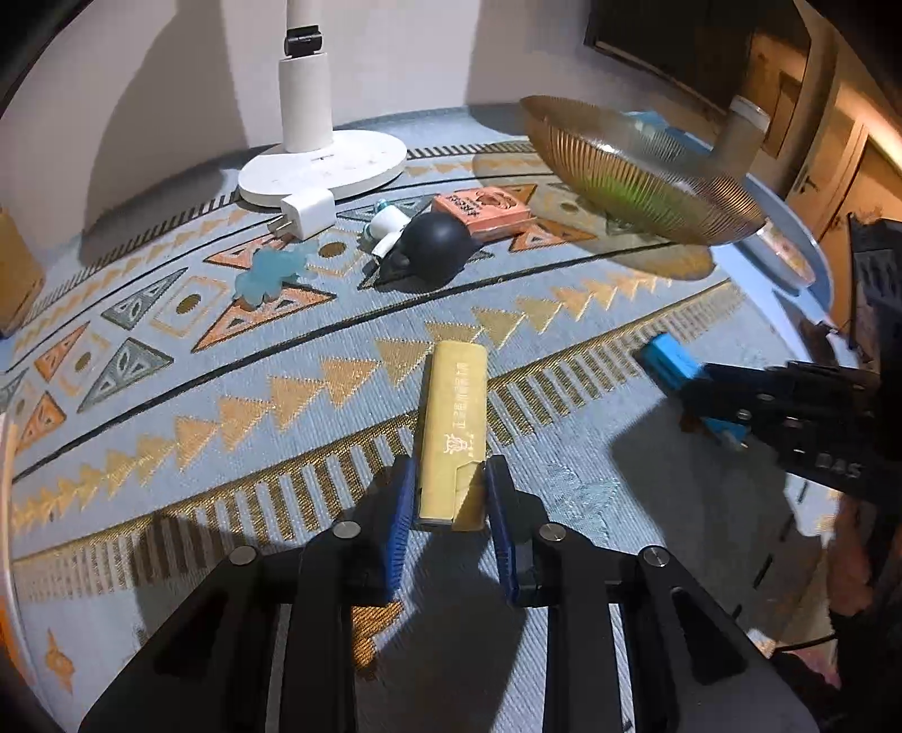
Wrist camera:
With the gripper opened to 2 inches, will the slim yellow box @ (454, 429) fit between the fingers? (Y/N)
Y
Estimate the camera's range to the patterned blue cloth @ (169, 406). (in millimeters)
~129 millimeters
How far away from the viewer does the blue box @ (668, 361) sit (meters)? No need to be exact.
~0.16 meters
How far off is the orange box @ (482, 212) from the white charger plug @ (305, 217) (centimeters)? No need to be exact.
~11 centimeters
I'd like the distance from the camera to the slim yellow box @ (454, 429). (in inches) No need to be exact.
~5 inches
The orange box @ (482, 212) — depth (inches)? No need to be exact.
~8 inches
